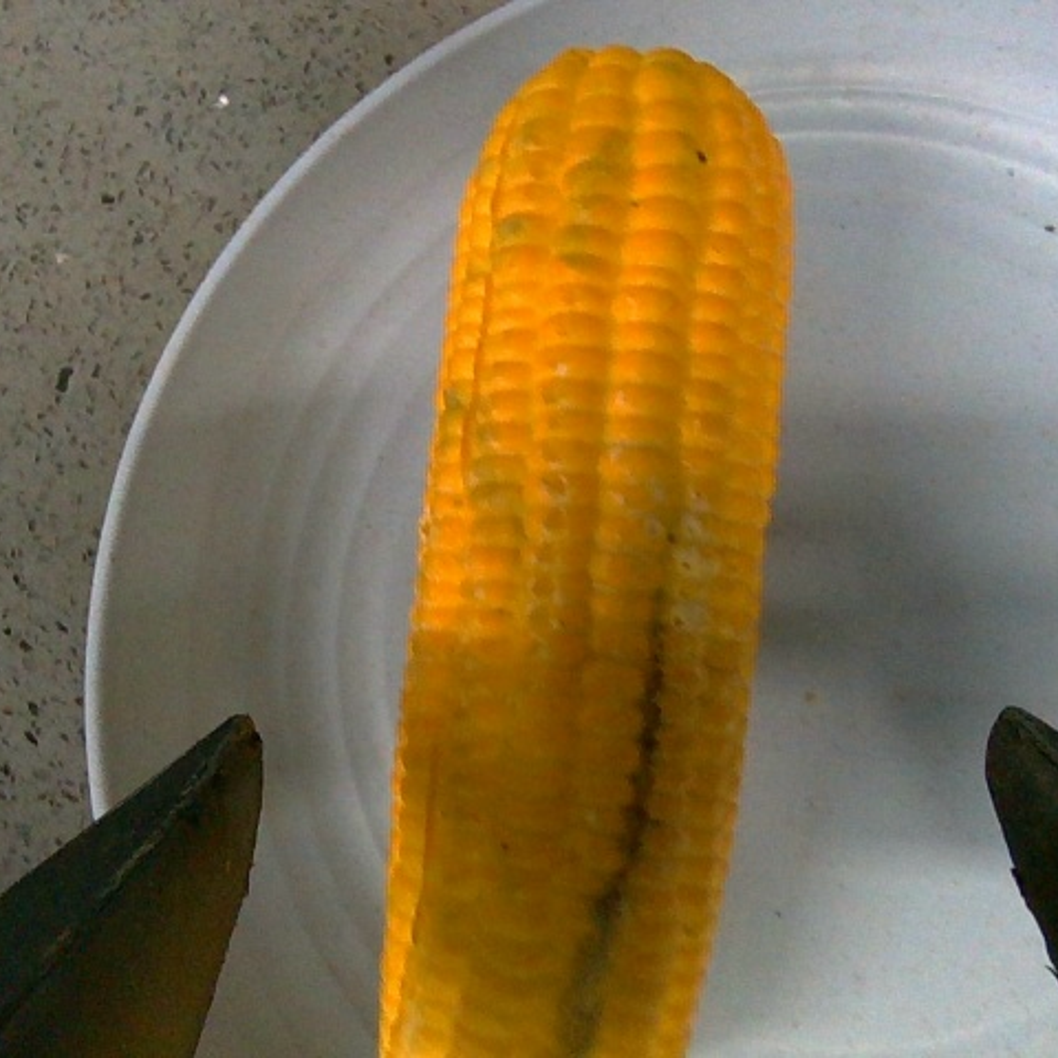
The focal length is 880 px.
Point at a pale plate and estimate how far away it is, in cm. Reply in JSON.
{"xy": [948, 444], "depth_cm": 14.5}
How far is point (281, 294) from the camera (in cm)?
14.5
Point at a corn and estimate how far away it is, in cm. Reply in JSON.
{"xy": [605, 571], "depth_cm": 10.1}
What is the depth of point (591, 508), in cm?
10.3
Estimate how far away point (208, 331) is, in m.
0.141
